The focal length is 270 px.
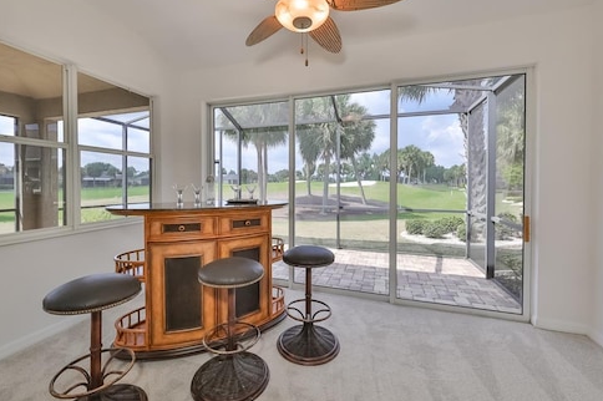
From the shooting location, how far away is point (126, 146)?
10.6 feet

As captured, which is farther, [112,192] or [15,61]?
[112,192]

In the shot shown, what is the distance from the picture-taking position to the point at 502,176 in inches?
121

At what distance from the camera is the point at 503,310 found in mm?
2862

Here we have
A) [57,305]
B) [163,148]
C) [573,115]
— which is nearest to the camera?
[57,305]

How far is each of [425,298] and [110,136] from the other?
4.02m

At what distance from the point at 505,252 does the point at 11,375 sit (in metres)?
4.52

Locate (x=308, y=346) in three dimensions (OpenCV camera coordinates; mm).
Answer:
(46, 1147, 2186)

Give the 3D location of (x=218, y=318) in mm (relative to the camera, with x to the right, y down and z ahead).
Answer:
(-669, 932, 2175)

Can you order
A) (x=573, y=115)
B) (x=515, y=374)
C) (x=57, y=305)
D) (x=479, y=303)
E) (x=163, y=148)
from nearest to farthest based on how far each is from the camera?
(x=57, y=305) < (x=515, y=374) < (x=573, y=115) < (x=479, y=303) < (x=163, y=148)

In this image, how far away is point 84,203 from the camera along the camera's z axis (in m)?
2.71

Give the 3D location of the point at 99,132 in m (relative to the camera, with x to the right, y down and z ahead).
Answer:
(-2.23, -0.75, 2.86)

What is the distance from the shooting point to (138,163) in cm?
342

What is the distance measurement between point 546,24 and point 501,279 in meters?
2.61

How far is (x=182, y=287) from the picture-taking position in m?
2.06

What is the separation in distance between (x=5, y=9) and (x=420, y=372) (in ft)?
13.6

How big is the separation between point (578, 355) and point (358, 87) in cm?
304

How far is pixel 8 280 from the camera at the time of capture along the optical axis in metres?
2.09

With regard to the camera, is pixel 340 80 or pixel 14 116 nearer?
pixel 14 116

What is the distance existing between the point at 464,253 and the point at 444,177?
1028mm

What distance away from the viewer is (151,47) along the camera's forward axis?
3272 millimetres

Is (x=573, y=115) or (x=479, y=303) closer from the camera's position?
(x=573, y=115)

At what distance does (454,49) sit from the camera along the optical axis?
2711 mm
